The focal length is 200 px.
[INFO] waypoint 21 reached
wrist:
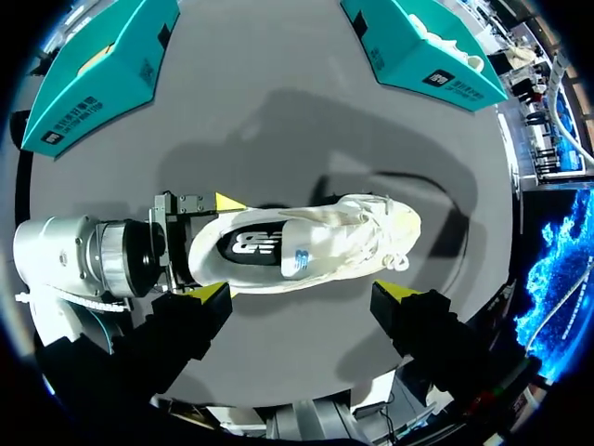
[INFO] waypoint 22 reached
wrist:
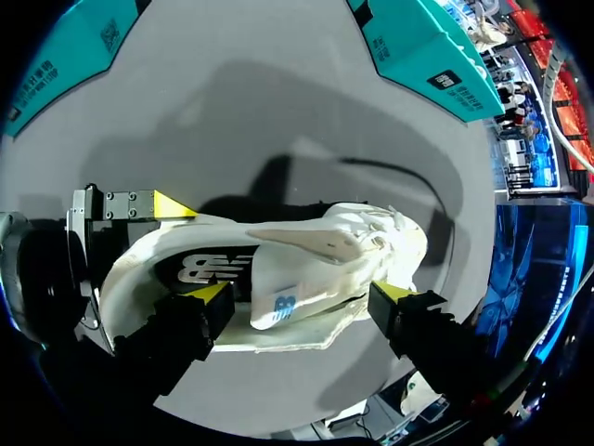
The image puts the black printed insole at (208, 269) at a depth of 13.0 centimeters.
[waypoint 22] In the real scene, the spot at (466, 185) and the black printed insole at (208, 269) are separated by 52.0 centimeters, point to point.
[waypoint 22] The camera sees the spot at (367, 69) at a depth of 23.2 centimeters.
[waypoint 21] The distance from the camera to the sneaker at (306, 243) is 18.8 centimeters.
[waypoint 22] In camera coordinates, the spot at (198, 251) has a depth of 12.3 centimeters.
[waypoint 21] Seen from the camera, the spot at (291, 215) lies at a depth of 17.0 centimeters.
